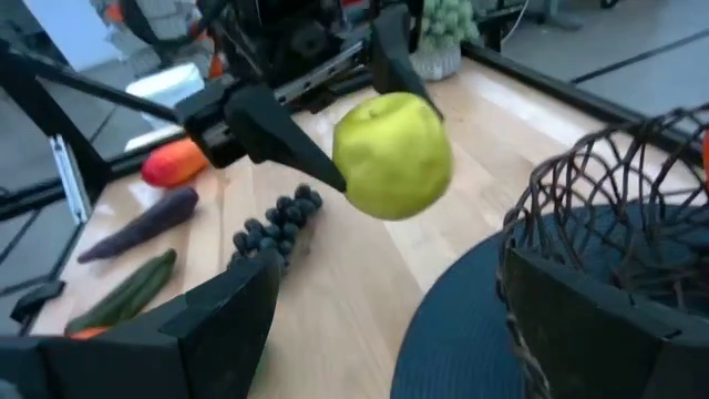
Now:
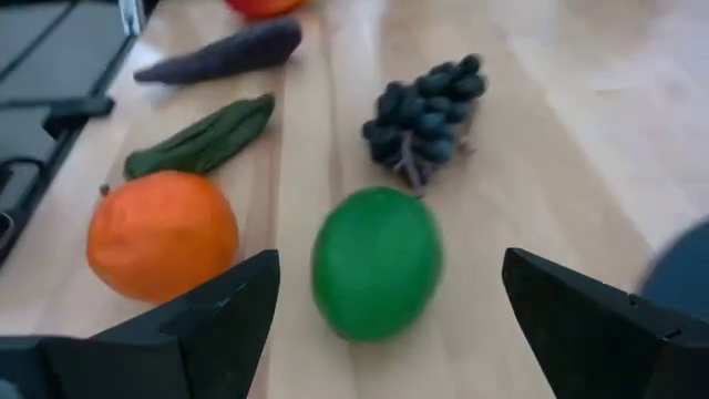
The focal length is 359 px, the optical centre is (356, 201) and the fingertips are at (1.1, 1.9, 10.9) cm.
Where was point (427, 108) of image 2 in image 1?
[263, 235]
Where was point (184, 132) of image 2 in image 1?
[108, 295]
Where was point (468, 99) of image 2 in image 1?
[297, 218]
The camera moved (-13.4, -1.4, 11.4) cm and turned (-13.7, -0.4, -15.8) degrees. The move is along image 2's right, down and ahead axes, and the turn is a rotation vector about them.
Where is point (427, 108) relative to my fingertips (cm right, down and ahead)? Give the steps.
Same point in image 1: (263, 235)
Lens distortion: small
With the camera's turn undone = (263, 235) rotated by (13.7, 0.4, 15.8) degrees = (270, 123)
Disparity in x = 270 − 427 = -157 px
Pixels from centre = 270 − 356 = -86 px
Depth = (focal length × move right − pixels from centre × move ahead) / disparity = (359 × (-13.4) − (-86) × 11.4) / (-157) = (-4810.6 − (-980.4)) / (-157) = -3830.2 / (-157) = 24.4 cm
Right of the camera = (x − centre x) × depth / focal length = (427 − 356) × 24.4 / 359 = 4.8 cm
Down from the camera = (y − centre y) × depth / focal length = (108 − 201) × 24.4 / 359 = -6.3 cm
Offset = (right, down, depth) − fingertips = (4.8, -6.3, 24.4) − (1.1, 1.9, 10.9) = (3.7, -8.2, 13.5) cm
Between the fingers? no
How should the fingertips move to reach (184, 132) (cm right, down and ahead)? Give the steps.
Same point in image 1: (108, 295)
Lens distortion: small
With the camera's turn undone = (108, 295) rotated by (13.7, 0.4, 15.8) degrees = (110, 139)
Disparity in x = 110 − 184 = -74 px
Pixels from centre = 110 − 356 = -246 px
Depth = (focal length × move right − pixels from centre × move ahead) / disparity = (359 × (-13.4) − (-246) × 11.4) / (-74) = (-4810.6 − (-2804.4)) / (-74) = -2006.2 / (-74) = 27.1 cm
Right of the camera = (x − centre x) × depth / focal length = (184 − 356) × 27.1 / 359 = -13.0 cm
Down from the camera = (y − centre y) × depth / focal length = (132 − 201) × 27.1 / 359 = -5.2 cm
Offset = (right, down, depth) − fingertips = (-13.0, -5.2, 27.1) − (1.1, 1.9, 10.9) = (-14.1, -7.1, 16.2) cm
Between the fingers? no
